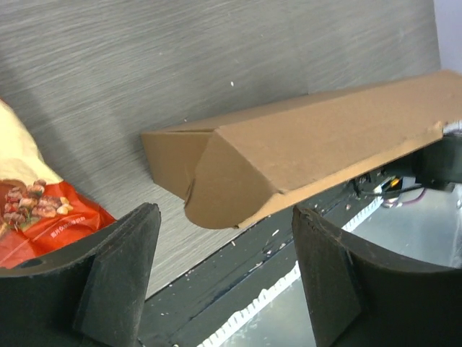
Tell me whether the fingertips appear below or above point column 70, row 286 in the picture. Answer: above
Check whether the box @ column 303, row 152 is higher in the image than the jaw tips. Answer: yes
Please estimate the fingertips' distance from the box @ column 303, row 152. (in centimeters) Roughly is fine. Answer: 5
